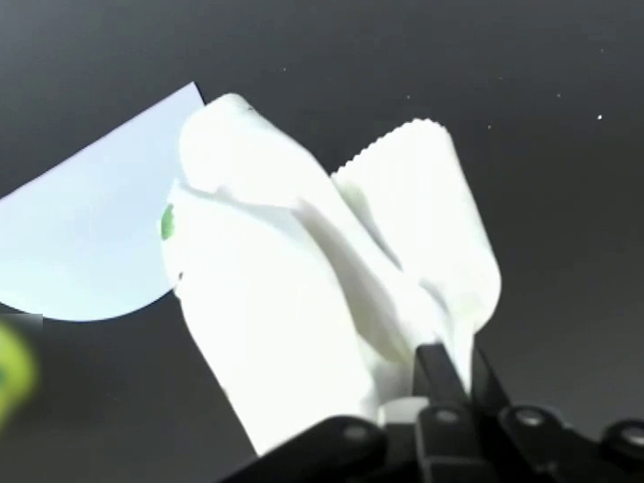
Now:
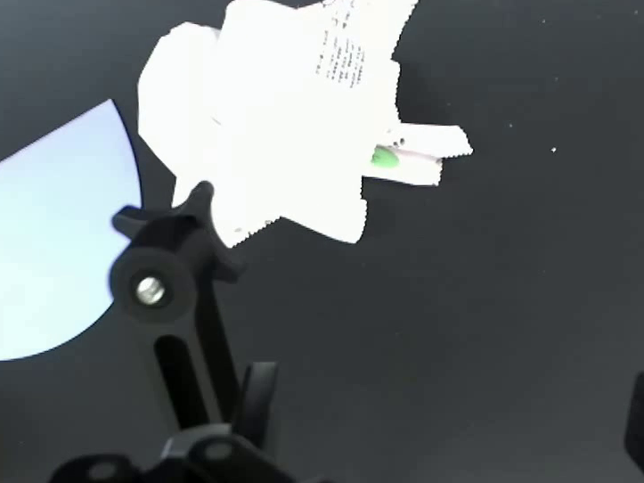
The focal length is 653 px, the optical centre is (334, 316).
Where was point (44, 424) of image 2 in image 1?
[132, 378]
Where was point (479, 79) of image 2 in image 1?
[528, 51]
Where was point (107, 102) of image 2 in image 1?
[187, 87]
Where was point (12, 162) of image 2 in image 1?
[106, 140]
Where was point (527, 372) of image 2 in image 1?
[574, 327]
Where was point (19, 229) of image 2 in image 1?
[112, 201]
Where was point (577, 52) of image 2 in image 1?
[621, 22]
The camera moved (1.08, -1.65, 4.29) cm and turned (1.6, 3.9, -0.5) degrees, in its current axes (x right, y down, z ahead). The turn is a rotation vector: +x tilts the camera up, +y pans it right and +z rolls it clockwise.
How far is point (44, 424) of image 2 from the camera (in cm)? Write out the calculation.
Same point in image 1: (132, 378)
Lens distortion: small
Without the rotation = (132, 378) rotated by (-1.6, -3.9, 0.5) degrees = (81, 396)
Disparity in x = 81 - 44 = 37 px
Pixels from centre = 81 - 334 = -253 px
Depth = (focal length * move right - pixels from centre * move ahead) / disparity = (653 * 1.08 - (-253) * 4.29) / 37 = (705.24 - (-1085.37)) / 37 = 1790.61 / 37 = 48.4 cm
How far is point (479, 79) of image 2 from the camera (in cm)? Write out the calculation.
Same point in image 1: (528, 51)
Lens distortion: small
Without the rotation = (528, 51) rotated by (-1.6, -3.9, 0.5) degrees = (481, 78)
Disparity in x = 481 - 479 = 2 px, too small to triangulate
Depth ≈ 37.4 cm
